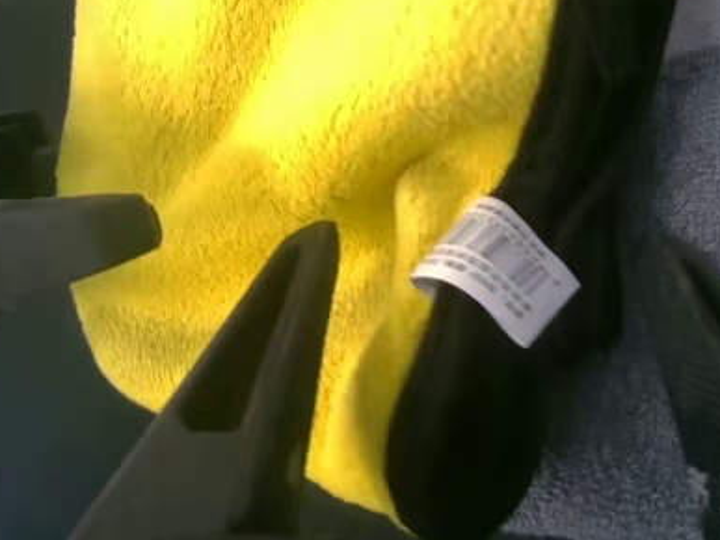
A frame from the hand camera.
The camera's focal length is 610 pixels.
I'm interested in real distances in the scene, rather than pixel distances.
From the spot at pixel (458, 121), how far is the spot at pixel (224, 293)? Round it. Tell me briefly.
Answer: Just about 7 centimeters.
From where the camera stands, is the spot at pixel (458, 121) or the spot at pixel (224, 293) closer? Answer in a sentence.
Answer: That's the spot at pixel (458, 121).
What's the as-the-crow-flies distance from the spot at pixel (462, 367) to the spot at pixel (237, 347)? Round it. Tell me briefly.
Answer: Approximately 4 centimeters.
